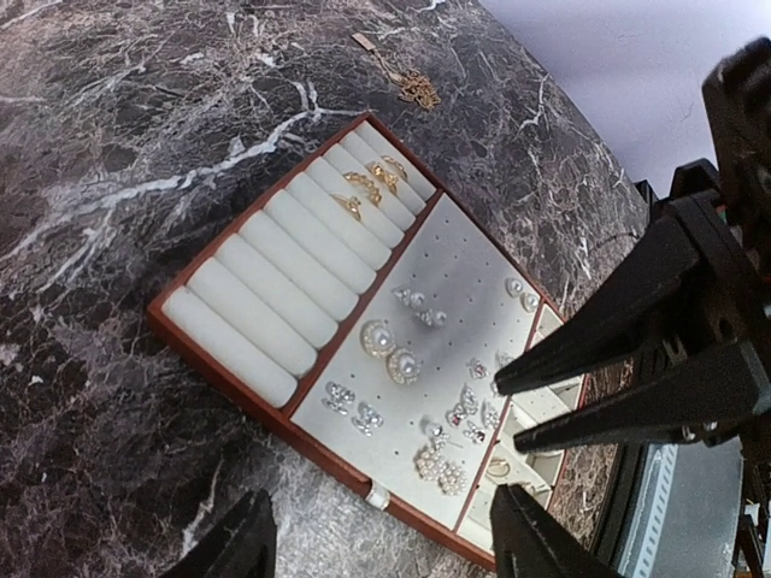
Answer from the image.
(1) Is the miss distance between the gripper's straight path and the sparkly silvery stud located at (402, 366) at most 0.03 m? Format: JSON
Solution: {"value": true}
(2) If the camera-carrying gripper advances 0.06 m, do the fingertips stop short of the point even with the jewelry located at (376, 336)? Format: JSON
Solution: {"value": true}
